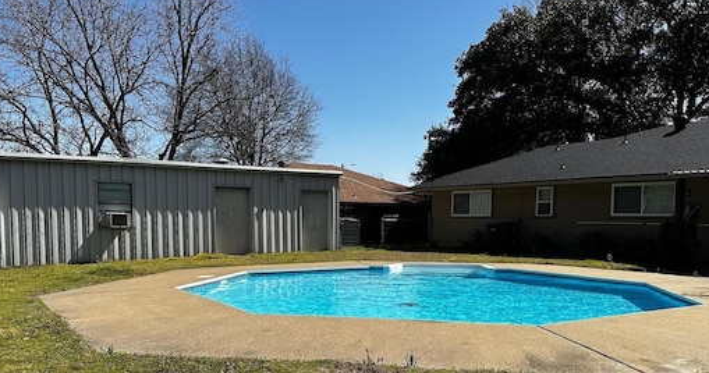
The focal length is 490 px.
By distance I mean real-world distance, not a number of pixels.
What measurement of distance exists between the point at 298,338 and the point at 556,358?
2331 mm

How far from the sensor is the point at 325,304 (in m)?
8.86

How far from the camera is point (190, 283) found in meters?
8.78

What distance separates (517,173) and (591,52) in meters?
9.69

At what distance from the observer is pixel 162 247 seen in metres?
13.0

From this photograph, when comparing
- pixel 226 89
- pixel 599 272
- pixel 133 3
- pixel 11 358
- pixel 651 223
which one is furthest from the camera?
pixel 226 89

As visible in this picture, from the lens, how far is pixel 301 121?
30549 millimetres

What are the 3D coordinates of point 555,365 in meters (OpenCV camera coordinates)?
(1.62, 1.45, 4.06)

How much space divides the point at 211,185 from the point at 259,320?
879 cm

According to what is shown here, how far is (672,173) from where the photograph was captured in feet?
39.9

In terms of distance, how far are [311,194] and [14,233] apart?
27.0ft

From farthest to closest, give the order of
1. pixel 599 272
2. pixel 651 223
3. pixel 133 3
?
pixel 133 3 → pixel 651 223 → pixel 599 272

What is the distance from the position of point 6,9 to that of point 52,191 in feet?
33.1

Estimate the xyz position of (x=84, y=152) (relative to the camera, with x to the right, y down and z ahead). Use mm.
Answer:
(-11456, -1445, 20110)

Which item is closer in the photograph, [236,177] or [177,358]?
[177,358]

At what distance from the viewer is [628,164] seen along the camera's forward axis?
46.1 feet

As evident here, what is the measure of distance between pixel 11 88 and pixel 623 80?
26022mm

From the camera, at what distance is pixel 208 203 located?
45.0 feet

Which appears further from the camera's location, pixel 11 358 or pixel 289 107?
pixel 289 107

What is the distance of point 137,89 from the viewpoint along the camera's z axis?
19277 millimetres

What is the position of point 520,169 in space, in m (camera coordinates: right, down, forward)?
(5.89, -0.63, 17.61)

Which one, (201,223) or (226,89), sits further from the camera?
(226,89)

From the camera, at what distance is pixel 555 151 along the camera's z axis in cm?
1863
